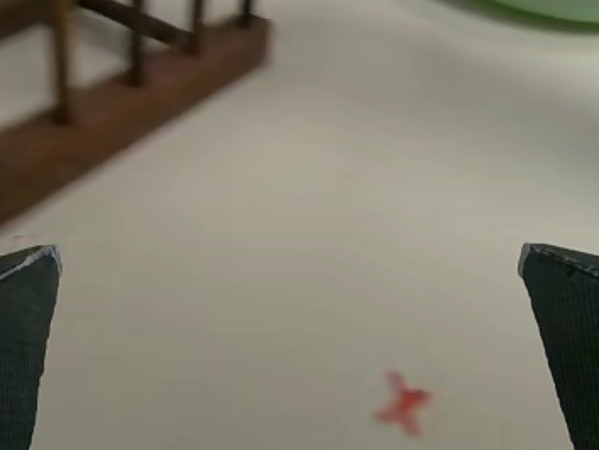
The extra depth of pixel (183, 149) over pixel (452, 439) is 7.4 cm.
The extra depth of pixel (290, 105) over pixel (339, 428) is 11.8 cm.
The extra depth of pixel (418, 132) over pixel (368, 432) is 11.8 cm.
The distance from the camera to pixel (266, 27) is 30.5 cm.
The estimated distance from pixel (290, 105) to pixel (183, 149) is 6.2 cm.
